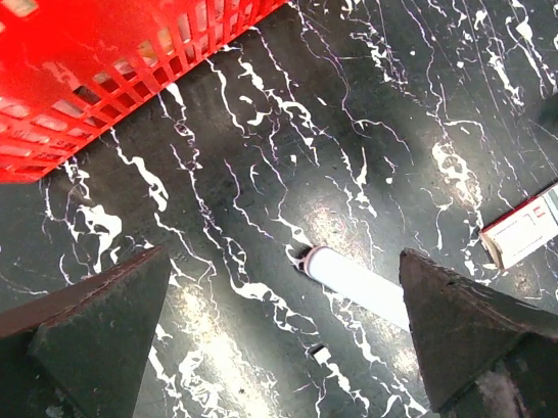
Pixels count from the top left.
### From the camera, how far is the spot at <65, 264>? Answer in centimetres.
33.6 centimetres

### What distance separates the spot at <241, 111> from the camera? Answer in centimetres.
35.7 centimetres

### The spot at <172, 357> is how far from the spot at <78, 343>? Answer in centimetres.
27.4 centimetres

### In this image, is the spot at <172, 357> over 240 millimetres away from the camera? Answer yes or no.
yes

